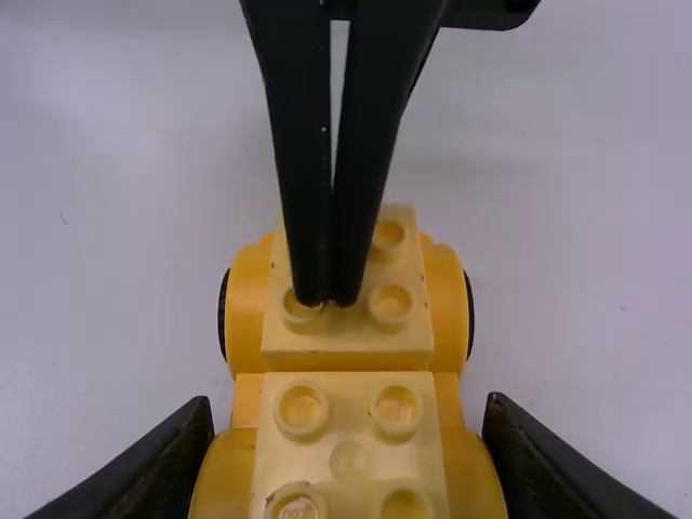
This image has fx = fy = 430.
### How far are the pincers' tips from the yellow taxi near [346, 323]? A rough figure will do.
About 28 mm from the yellow taxi near [346, 323].

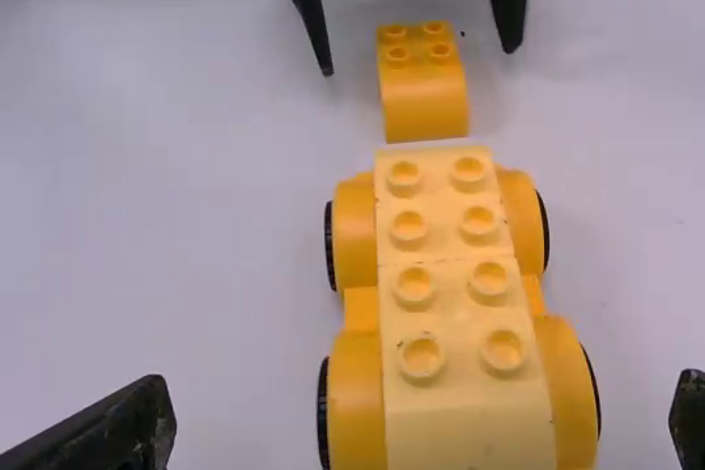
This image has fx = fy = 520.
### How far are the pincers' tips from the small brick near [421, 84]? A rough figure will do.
About 124 mm from the small brick near [421, 84].

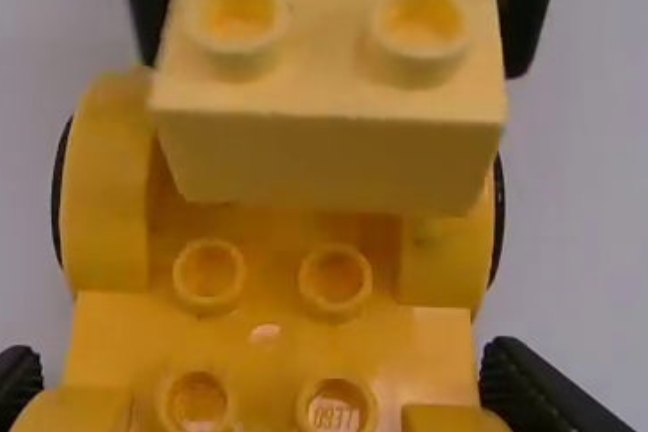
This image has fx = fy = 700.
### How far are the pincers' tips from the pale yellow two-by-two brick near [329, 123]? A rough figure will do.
About 48 mm from the pale yellow two-by-two brick near [329, 123].

